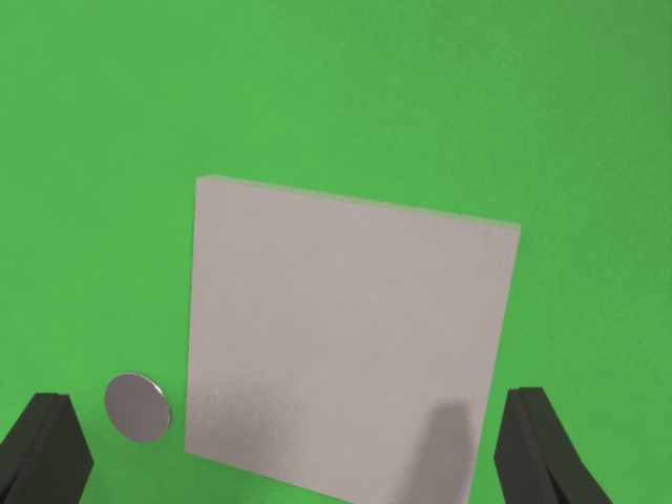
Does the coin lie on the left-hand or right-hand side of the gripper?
Left

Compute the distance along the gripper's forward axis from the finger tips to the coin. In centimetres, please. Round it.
5 cm

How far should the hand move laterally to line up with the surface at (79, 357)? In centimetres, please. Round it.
Left: 8 cm

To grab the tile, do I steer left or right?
Right

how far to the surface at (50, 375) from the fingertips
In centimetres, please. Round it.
12 cm

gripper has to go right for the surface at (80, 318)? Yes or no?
No

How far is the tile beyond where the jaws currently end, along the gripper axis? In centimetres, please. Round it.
4 cm

